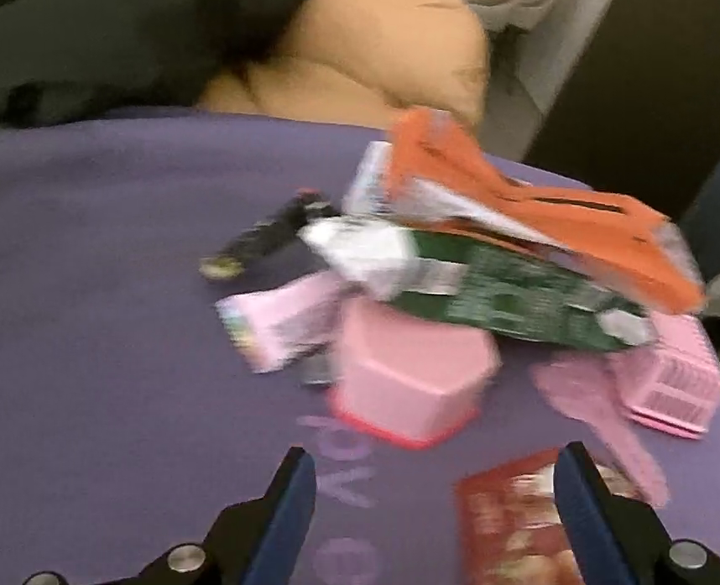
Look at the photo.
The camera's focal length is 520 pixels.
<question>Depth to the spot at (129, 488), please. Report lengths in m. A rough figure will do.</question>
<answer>roughly 0.16 m</answer>
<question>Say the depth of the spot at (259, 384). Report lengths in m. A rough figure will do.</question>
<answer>roughly 0.21 m</answer>
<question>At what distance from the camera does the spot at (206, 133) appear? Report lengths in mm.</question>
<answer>roughly 338 mm</answer>
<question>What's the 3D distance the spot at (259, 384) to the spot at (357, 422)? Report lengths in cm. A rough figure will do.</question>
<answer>roughly 4 cm</answer>
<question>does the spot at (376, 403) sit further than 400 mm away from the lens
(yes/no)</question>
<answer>no</answer>
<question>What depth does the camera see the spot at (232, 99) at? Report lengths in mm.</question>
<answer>roughly 479 mm</answer>
